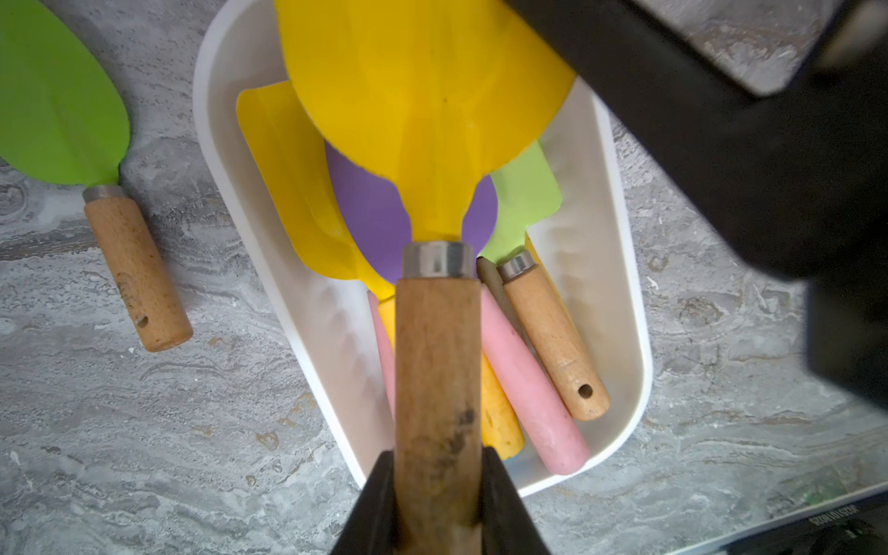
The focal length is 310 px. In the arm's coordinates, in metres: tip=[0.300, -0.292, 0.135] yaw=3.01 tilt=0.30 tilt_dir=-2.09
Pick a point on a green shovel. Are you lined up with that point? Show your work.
Green shovel: pixel (75, 89)
Spot straight below the gripper: (415, 327)
Error right in the picture ≈ -0.173 m
Error up in the picture ≈ 0.130 m
Picture right, in the arm's axes = (cos(yaw), sin(yaw)) = (cos(3.01), sin(3.01)) = (-0.991, 0.131)
Picture up, in the arm's axes = (-sin(yaw), cos(yaw)) = (-0.131, -0.991)
Move = error right · picture right + error up · picture up = -0.173 · (-0.991, 0.131) + 0.130 · (-0.131, -0.991) = (0.154, -0.151) m
Target = tip + move = (0.300, -0.292) + (0.154, -0.151) = (0.454, -0.443) m
Length of the move = √(0.154² + (-0.151)²) = 0.216 m
Lined up (within 0.02 m)? 0.216 ≥ 0.02, so no
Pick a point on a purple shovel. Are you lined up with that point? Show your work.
Purple shovel: pixel (374, 236)
Spot straight below the gripper: (415, 327)
Error right in the picture ≈ -0.020 m
Error up in the picture ≈ 0.061 m
Picture right, in the arm's axes = (cos(yaw), sin(yaw)) = (cos(3.01), sin(3.01)) = (-0.991, 0.131)
Picture up, in the arm's axes = (-sin(yaw), cos(yaw)) = (-0.131, -0.991)
Move = error right · picture right + error up · picture up = -0.020 · (-0.991, 0.131) + 0.061 · (-0.131, -0.991) = (0.012, -0.063) m
Target = tip + move = (0.300, -0.292) + (0.012, -0.063) = (0.312, -0.355) m
Length of the move = √(0.012² + (-0.063)²) = 0.064 m
Lined up (within 0.02 m)? 0.064 ≥ 0.02, so no
